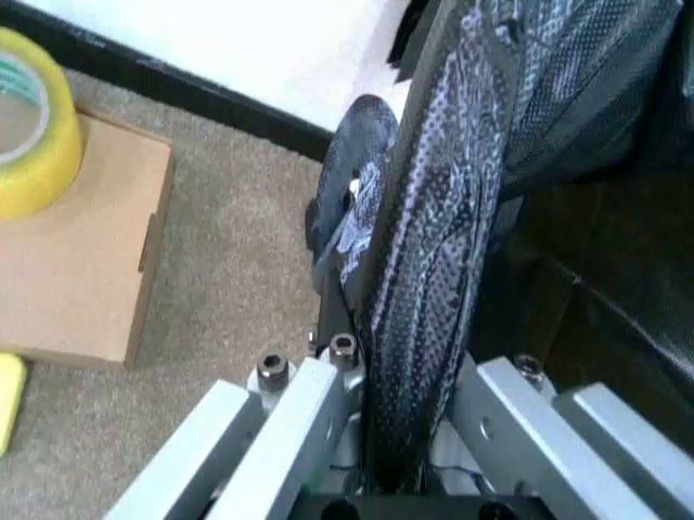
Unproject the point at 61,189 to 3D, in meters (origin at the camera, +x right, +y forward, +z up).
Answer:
(-0.262, 0.322, 0.050)

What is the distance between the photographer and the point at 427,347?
0.09 m

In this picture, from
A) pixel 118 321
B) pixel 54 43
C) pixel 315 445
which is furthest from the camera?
pixel 54 43

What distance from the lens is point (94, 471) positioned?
1.093 feet

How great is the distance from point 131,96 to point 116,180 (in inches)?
5.17

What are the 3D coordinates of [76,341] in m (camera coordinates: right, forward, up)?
(-0.235, 0.305, -0.053)

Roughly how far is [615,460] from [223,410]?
0.08 meters

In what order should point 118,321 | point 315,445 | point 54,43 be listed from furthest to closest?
point 54,43 → point 118,321 → point 315,445

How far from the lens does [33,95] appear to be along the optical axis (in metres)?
0.30

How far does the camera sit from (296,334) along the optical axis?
0.46 m

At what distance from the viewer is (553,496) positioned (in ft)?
0.20

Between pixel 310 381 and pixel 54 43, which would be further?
pixel 54 43

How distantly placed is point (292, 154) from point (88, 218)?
26.5 cm

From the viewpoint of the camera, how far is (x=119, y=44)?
397 millimetres

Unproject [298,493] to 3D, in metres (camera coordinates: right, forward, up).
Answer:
(-0.009, 0.066, -0.033)

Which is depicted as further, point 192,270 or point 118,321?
point 192,270

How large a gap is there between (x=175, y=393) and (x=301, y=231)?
22.1cm

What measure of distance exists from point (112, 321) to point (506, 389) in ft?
1.15

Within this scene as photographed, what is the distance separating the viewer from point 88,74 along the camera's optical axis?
41.9 centimetres

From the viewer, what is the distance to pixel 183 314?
1.322ft

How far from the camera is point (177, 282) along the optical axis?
409 millimetres

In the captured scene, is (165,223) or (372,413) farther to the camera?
(165,223)

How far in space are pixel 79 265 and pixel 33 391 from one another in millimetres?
103
